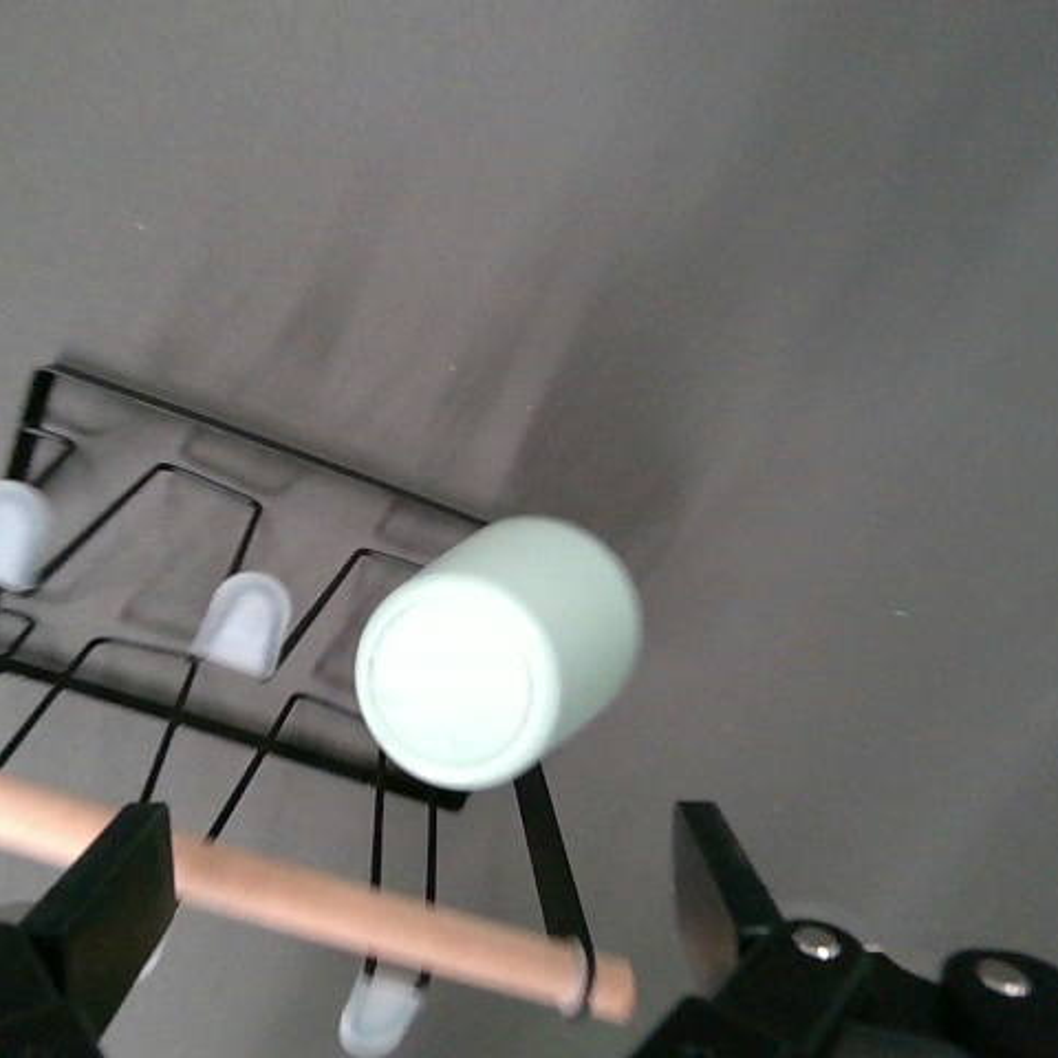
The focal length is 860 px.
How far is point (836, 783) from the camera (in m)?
0.418
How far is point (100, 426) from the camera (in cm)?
34.1
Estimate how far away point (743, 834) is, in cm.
41.9
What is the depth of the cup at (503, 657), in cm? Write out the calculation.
True span ≈ 5.7 cm
Endpoints: (432, 564), (565, 738)
Apparent span = sqrt((565 - 432)^2 + (738 - 564)^2) = 219 px
Depth = focal length * true span / apparent span = 860 * 5.7 / 219 = 22.4 cm
